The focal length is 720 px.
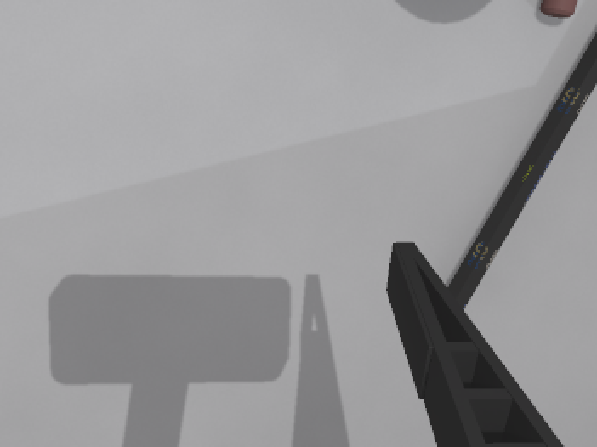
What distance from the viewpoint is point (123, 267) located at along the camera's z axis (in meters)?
0.20

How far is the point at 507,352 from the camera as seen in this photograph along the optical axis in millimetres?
234

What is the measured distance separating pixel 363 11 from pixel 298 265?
74mm

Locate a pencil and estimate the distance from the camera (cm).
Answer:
(555, 130), 21.0 cm

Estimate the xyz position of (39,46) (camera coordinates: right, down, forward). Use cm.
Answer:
(-6.6, -4.5, 17.9)

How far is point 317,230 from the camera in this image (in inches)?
8.21

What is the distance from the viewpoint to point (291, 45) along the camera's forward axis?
194 mm

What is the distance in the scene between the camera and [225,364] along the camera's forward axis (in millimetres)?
212

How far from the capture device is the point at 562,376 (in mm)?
241

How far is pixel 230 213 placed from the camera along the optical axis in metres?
0.20

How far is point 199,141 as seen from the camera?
194 millimetres

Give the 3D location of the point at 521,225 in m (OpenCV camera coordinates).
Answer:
(0.068, 0.000, 0.224)
